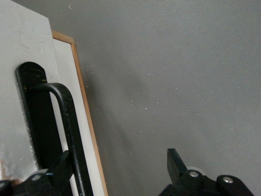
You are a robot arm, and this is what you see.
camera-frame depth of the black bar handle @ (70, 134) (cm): 13
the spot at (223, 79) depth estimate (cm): 24
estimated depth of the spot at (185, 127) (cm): 27
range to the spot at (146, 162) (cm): 30
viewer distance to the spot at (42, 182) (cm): 10
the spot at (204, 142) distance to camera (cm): 26
